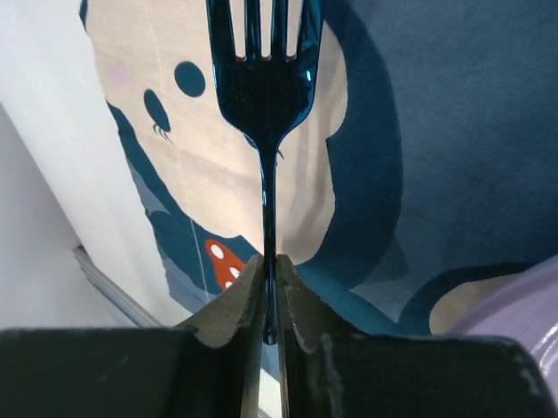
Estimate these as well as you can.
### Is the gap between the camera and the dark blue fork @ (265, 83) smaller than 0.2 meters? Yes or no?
Yes.

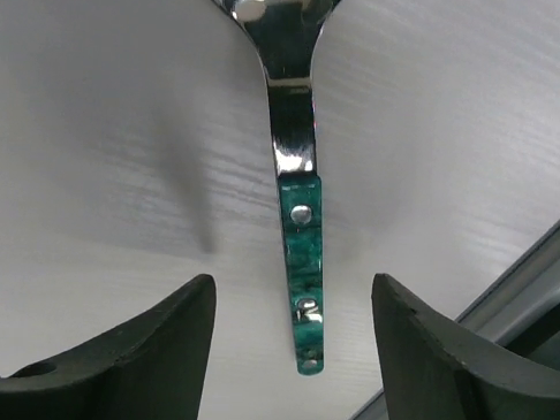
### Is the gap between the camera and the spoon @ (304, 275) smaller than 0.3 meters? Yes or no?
Yes.

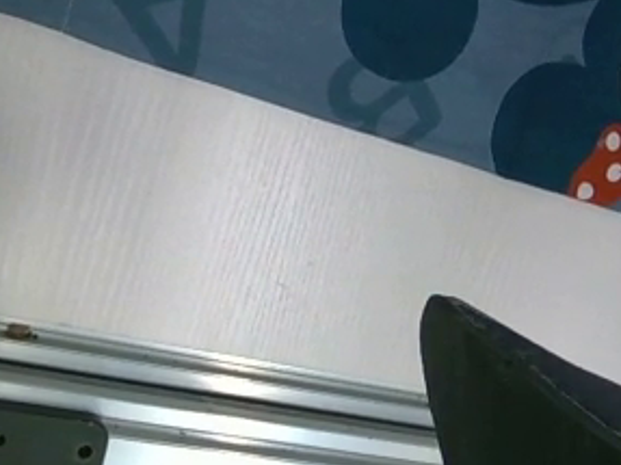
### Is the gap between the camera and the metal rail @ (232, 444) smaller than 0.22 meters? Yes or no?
No.

